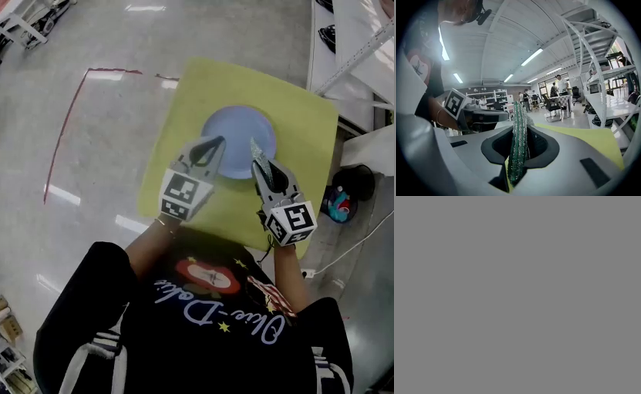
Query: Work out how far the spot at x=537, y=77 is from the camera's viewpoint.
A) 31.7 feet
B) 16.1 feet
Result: B)
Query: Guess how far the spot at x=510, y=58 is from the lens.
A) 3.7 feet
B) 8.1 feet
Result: B)
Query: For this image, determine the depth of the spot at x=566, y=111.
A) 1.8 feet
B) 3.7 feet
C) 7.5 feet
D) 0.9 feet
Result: C)
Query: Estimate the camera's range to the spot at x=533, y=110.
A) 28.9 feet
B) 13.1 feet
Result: B)
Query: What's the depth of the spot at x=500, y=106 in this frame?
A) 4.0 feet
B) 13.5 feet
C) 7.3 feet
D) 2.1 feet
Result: B)
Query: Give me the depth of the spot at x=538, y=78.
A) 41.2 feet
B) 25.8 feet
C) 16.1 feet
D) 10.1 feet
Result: C)
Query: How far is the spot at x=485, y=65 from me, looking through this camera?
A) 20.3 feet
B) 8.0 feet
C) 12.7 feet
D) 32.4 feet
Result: B)
